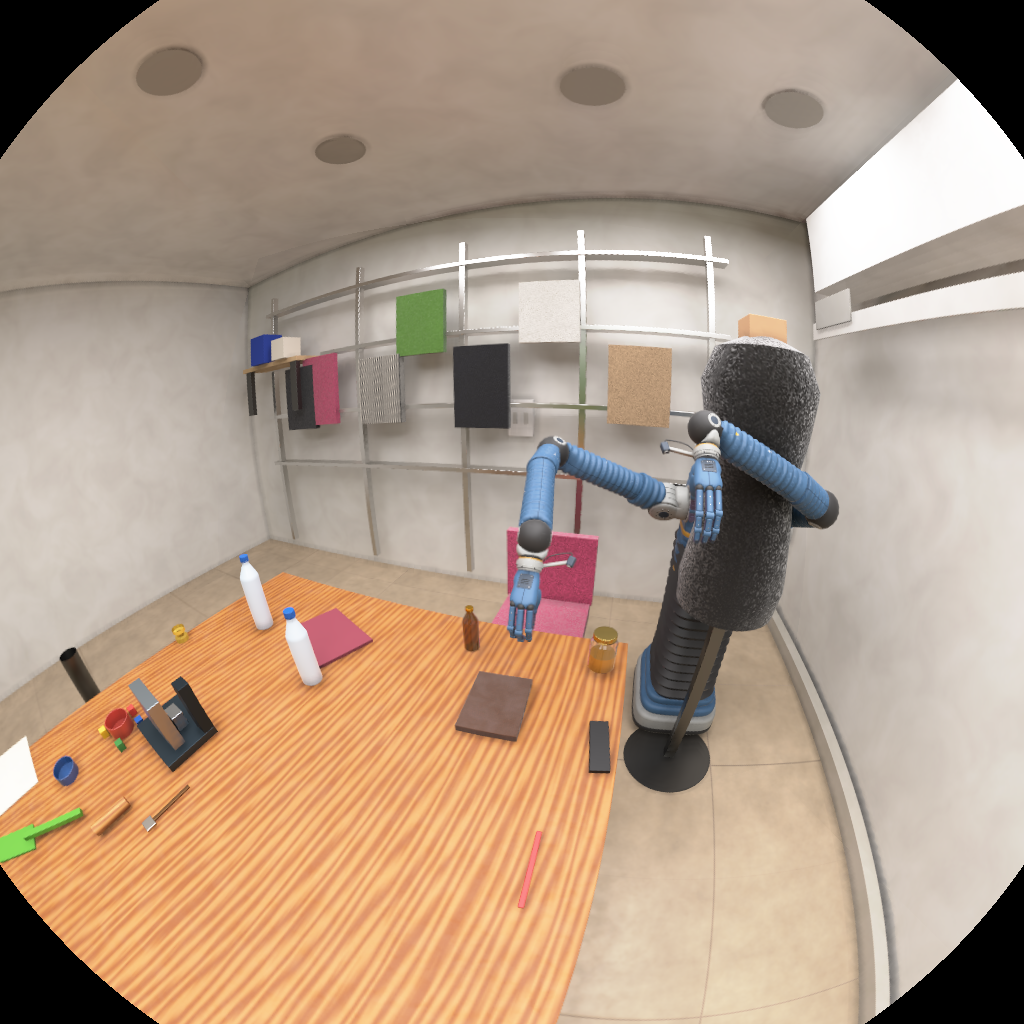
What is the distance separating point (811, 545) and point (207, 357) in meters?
5.457

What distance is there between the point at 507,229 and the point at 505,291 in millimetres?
505

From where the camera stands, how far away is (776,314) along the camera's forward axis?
183.2 centimetres

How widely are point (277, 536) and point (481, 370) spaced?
128.03 inches

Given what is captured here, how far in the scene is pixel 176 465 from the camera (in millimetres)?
2582

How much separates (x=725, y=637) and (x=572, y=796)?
106.4 cm

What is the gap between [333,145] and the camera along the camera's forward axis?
43.19 inches

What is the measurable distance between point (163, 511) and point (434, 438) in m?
2.796

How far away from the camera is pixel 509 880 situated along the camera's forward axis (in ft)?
1.503

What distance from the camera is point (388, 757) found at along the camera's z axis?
738 millimetres

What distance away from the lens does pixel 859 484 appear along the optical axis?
140.0 cm

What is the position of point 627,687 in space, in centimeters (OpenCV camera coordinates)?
(65.5, 99.5, 189.9)

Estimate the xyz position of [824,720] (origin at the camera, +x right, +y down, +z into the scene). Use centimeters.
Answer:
(165.0, 110.1, 126.8)

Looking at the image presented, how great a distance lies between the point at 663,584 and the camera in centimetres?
267.6

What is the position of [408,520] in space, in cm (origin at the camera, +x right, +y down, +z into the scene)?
(-89.8, 7.4, 316.9)

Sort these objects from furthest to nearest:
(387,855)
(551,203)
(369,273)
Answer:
(369,273)
(551,203)
(387,855)

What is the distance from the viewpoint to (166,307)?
2067 mm

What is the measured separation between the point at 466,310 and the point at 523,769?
2507 mm

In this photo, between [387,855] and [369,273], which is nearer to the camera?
[387,855]

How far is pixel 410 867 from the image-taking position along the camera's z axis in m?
0.471

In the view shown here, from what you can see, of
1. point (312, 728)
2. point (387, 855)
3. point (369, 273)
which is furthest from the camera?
point (369, 273)

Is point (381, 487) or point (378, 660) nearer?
point (378, 660)

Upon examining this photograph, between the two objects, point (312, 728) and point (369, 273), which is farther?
point (369, 273)
